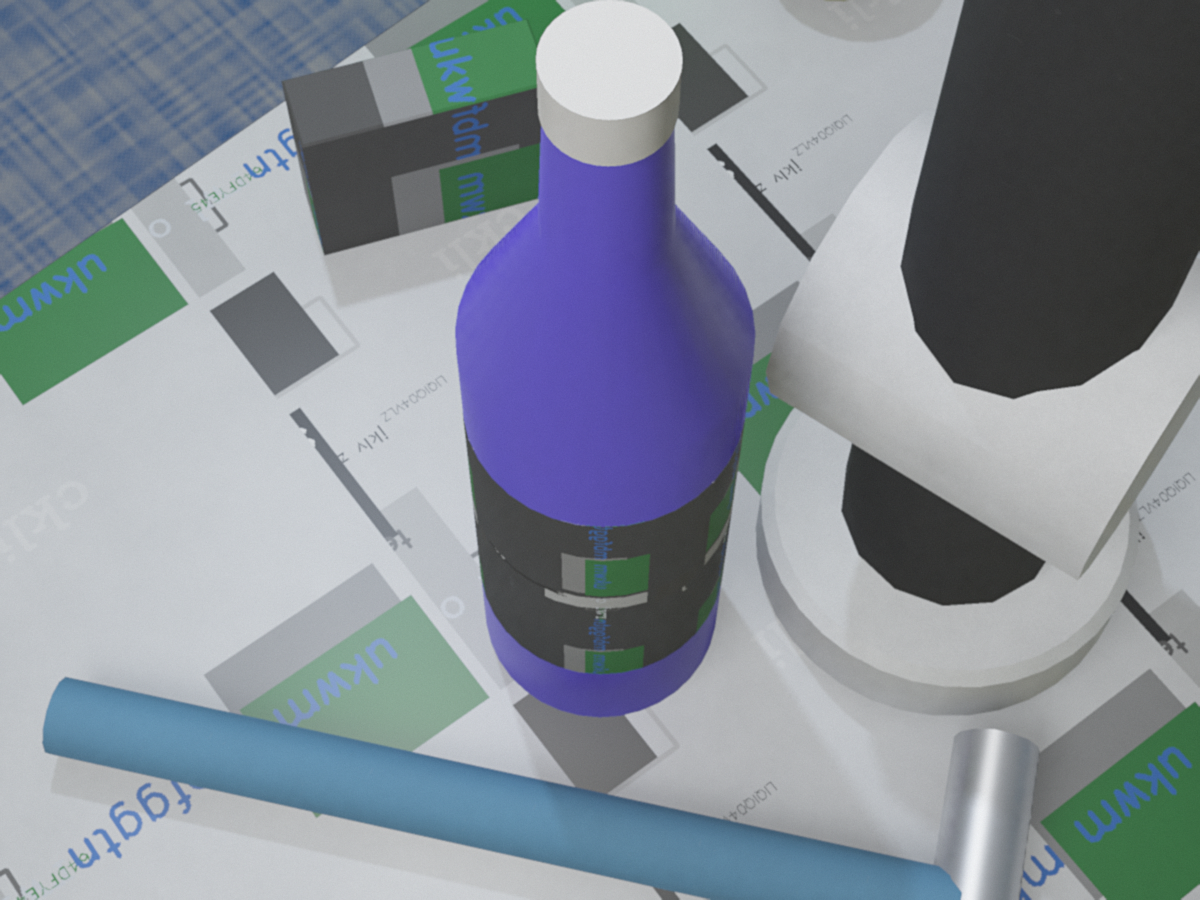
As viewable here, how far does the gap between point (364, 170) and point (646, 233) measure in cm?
27.1

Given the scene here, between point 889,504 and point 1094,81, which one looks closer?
point 1094,81

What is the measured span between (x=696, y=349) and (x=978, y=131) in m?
0.087

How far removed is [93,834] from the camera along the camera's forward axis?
69.0 centimetres

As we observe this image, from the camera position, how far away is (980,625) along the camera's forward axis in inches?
26.96

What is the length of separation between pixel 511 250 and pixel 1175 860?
1.023ft

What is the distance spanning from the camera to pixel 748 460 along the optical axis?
0.748 m

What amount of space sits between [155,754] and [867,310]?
26.5cm

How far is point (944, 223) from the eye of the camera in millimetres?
524

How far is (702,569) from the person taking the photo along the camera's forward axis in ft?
2.071

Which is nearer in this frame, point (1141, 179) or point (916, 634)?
point (1141, 179)

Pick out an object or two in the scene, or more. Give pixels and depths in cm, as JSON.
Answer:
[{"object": "bottle", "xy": [604, 387], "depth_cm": 52.4}]

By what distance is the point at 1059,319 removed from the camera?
527 mm

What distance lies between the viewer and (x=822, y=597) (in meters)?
0.689

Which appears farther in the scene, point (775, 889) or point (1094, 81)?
point (775, 889)

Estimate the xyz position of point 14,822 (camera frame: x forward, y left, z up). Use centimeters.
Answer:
(69.2, 18.4, -11.7)

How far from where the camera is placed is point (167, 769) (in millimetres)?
680

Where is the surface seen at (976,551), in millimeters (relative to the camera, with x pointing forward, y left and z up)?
(650, -111, -30)
